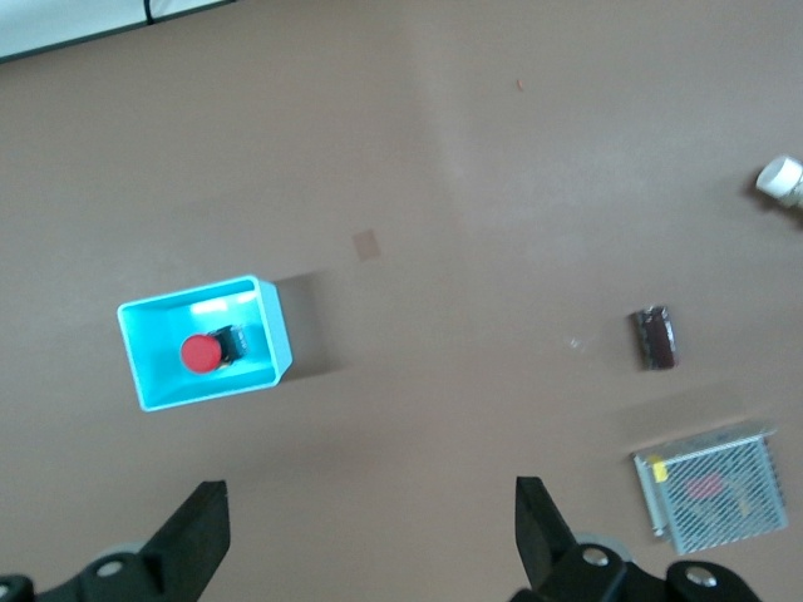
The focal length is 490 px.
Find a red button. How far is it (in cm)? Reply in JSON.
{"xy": [202, 354], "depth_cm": 45.9}
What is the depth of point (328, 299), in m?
0.529
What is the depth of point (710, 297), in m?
0.505
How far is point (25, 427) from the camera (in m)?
0.558
